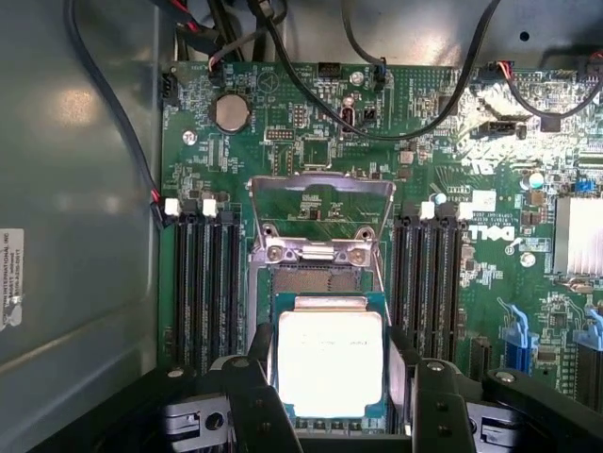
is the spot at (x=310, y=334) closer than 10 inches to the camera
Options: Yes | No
Yes
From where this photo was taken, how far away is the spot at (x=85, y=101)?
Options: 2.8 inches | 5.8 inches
5.8 inches
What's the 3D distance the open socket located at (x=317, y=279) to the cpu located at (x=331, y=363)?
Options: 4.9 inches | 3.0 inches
3.0 inches
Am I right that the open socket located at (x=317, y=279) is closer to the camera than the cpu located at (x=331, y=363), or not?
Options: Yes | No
No
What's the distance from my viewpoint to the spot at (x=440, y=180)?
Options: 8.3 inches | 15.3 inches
8.3 inches
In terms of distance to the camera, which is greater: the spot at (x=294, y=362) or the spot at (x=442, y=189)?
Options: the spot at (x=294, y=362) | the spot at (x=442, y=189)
the spot at (x=442, y=189)
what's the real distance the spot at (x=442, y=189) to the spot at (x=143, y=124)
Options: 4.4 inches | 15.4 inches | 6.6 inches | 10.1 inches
6.6 inches
